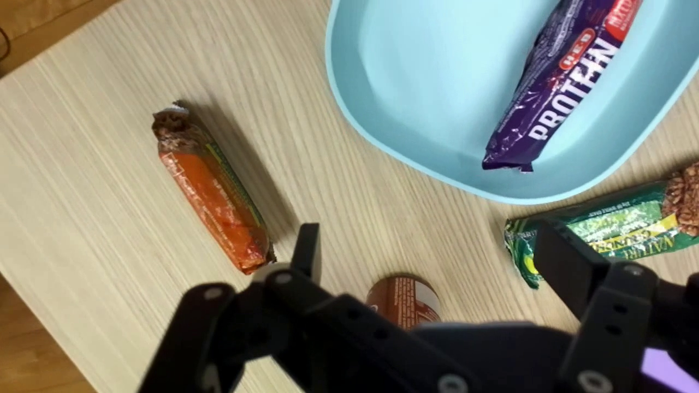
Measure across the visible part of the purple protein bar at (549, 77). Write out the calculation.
Real size ≈ 3.6 cm
Opposite edges: (525, 64), (584, 97)
Apparent size = √((584 - 525)² + (97 - 64)²) = 68 px
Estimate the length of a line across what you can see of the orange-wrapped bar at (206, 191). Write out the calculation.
Real size ≈ 3.6 cm
Opposite edges: (189, 203), (234, 173)
Apparent size = √((234 - 189)² + (203 - 173)²) = 54 px
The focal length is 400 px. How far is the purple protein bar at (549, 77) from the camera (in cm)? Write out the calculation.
Depth = focal length × real size / apparent size = 400 × 3.6 / 68 = 21.2 cm
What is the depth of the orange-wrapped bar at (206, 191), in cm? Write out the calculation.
Depth = focal length × real size / apparent size = 400 × 3.6 / 54 = 26.7 cm
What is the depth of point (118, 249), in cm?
32.6
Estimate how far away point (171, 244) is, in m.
0.318
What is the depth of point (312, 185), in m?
0.285
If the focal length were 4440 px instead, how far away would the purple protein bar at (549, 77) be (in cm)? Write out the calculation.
Depth = focal length × real size / apparent size = 4440 × 3.6 / 68 = 235.1 cm
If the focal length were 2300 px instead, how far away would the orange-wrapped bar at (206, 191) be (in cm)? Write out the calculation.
Depth = focal length × real size / apparent size = 2300 × 3.6 / 54 = 153.3 cm
